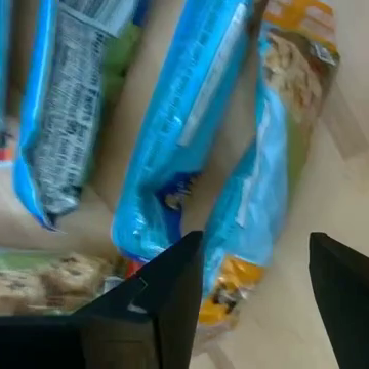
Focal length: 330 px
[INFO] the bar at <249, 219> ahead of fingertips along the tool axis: 0.6 cm.
